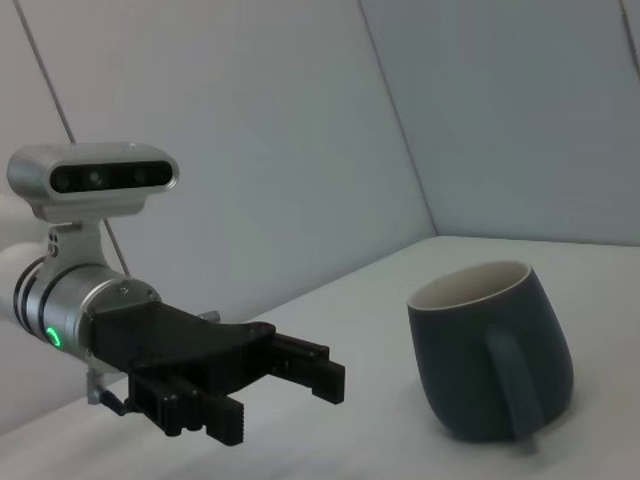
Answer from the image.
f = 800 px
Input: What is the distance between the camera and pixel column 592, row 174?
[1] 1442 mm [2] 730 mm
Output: 2
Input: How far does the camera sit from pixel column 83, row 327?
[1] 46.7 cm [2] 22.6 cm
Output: 1
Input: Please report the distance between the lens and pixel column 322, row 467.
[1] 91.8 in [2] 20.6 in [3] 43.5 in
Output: 2
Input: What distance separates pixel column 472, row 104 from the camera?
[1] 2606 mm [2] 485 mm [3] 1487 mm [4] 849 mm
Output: 4
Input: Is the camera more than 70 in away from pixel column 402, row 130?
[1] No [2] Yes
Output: 1
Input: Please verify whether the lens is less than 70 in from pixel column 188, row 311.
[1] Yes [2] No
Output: 1
